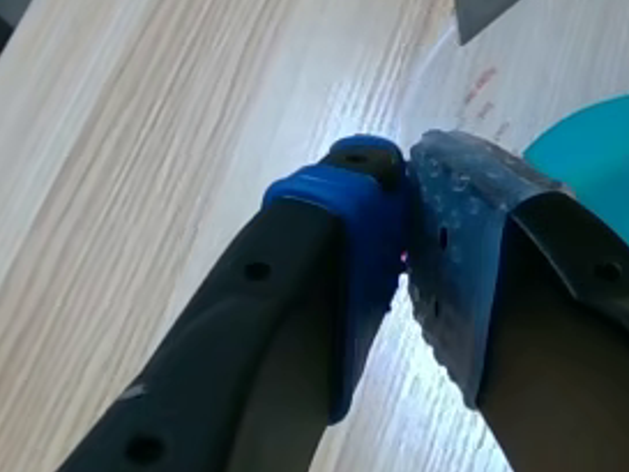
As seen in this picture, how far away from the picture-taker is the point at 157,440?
0.224 feet

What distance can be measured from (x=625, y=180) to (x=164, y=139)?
180mm

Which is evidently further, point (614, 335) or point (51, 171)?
point (51, 171)

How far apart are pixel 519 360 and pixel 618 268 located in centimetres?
1.7

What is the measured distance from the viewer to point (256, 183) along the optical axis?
325 mm

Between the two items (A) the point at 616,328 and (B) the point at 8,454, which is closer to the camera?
(A) the point at 616,328

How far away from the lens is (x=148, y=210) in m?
0.341

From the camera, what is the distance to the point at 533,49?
0.221 meters

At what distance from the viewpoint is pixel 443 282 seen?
11.3 centimetres

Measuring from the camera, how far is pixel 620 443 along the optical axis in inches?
3.22

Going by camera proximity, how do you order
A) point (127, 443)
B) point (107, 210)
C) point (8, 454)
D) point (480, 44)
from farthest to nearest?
1. point (107, 210)
2. point (8, 454)
3. point (480, 44)
4. point (127, 443)

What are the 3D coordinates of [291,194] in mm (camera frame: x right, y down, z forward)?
(-3, -5, 106)

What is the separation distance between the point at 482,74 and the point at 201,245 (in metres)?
0.137

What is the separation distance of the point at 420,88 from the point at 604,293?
13.0 centimetres

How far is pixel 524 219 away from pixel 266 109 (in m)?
0.250

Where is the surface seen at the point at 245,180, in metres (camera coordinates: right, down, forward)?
(-0.025, -0.020, 0.327)

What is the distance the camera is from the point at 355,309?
110 mm

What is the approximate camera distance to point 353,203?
106 mm

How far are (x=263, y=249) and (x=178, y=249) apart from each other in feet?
0.774

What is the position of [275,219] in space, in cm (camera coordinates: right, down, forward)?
(-0.4, -0.2, 10.1)

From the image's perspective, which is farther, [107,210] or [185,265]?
[107,210]

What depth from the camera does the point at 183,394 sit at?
0.239ft

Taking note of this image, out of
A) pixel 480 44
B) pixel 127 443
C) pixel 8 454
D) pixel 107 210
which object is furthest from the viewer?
pixel 107 210
